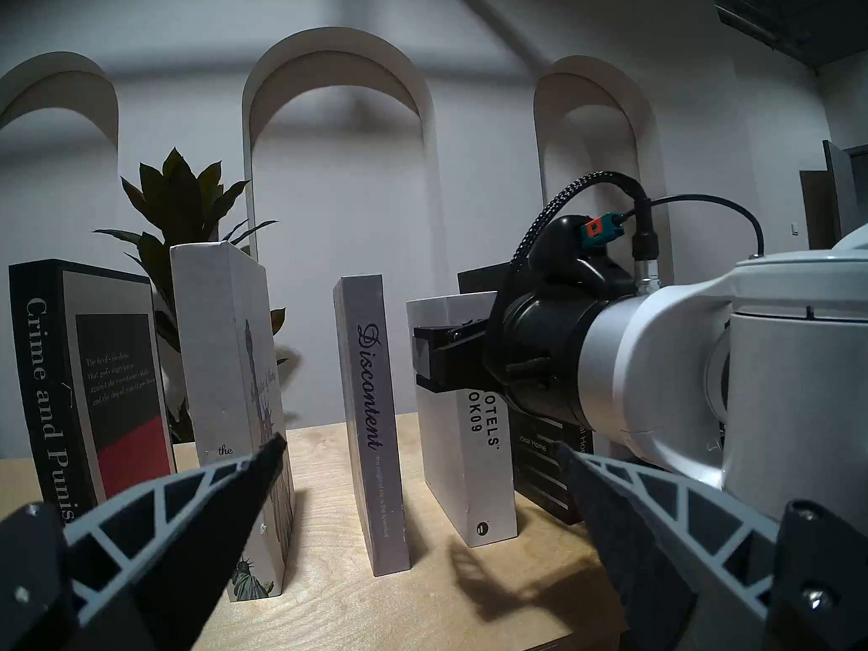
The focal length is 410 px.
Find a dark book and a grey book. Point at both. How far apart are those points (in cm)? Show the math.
Dark book: pixel (88, 367), depth ≈ 27.3 cm
Grey book: pixel (356, 295), depth ≈ 29.7 cm
Difference in the image plane ≈ 20.7 cm
Depth difference = 29.7 - 27.3 = 2.4 cm
Total distance = √(difference in the image plane² + depth difference²) = √(20.7² + 2.4²) = 20.8 cm
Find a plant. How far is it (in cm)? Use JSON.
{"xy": [181, 203], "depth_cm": 119.1}
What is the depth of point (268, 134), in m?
1.70
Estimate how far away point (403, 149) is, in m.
1.85
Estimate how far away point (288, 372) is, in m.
1.78
